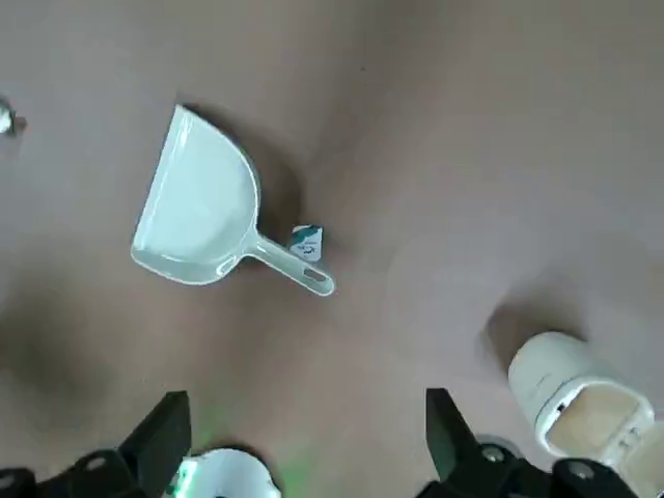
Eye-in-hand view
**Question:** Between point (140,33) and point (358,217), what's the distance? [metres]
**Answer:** 0.370 meters

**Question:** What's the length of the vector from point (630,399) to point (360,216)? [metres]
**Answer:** 0.431 meters

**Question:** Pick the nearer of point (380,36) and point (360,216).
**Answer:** Point (380,36)

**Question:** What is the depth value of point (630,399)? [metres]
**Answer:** 0.523 meters

